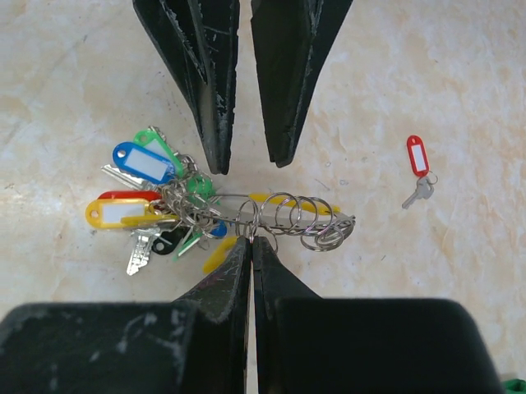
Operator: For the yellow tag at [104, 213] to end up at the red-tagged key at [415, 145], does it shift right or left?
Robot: right
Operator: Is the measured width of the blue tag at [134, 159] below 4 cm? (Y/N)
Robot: Y.
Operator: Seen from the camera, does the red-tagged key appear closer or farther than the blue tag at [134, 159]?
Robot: farther
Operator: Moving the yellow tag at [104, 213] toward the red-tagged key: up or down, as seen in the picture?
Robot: up
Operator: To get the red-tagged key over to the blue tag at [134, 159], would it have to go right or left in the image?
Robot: left
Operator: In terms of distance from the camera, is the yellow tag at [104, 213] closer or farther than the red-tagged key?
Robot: closer
